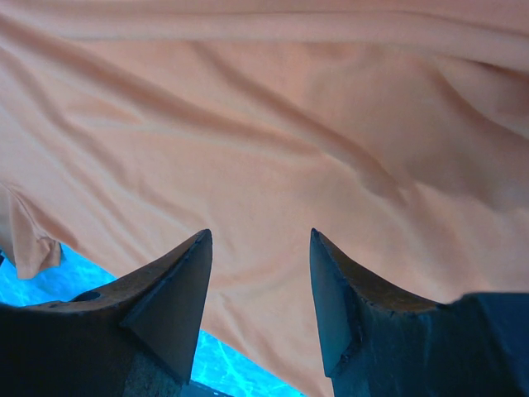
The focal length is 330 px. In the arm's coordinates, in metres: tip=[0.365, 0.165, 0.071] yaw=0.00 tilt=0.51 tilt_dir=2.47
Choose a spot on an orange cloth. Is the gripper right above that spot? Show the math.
Orange cloth: at (259, 121)
Spot straight below the gripper: (300, 182)
Error right in the picture ≈ -0.025 m
Error up in the picture ≈ 0.034 m
Picture right, in the arm's axes = (cos(yaw), sin(yaw)) = (cos(0.00), sin(0.00)) = (1.000, 0.000)
Picture up, in the arm's axes = (-sin(yaw), cos(yaw)) = (0.000, 1.000)
Move = error right * picture right + error up * picture up = -0.025 * (1.000, 0.000) + 0.034 * (0.000, 1.000) = (-0.025, 0.034) m
Target = tip + move = (0.365, 0.165) + (-0.025, 0.034) = (0.340, 0.199) m
Length of the move = sqrt((-0.025)^2 + 0.034^2) = 0.042 m
Lined up (within 0.02 m)? 0.042 >= 0.02, so no
